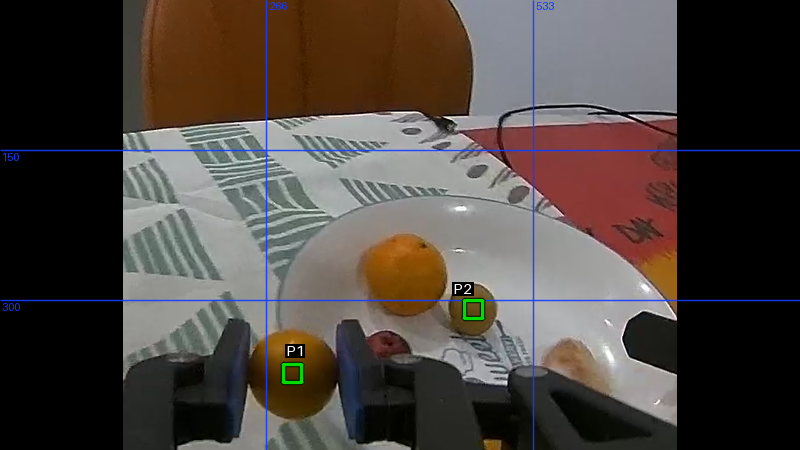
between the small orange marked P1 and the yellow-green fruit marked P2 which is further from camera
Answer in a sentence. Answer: Between the small orange marked P1 and the yellow-green fruit marked P2, the greater distance from the camera belongs to the yellow-green fruit.
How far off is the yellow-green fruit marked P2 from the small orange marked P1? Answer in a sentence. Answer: In the real scene, the small orange marked P1 and the yellow-green fruit marked P2 are separated by 17.7 centimeters, point to point.
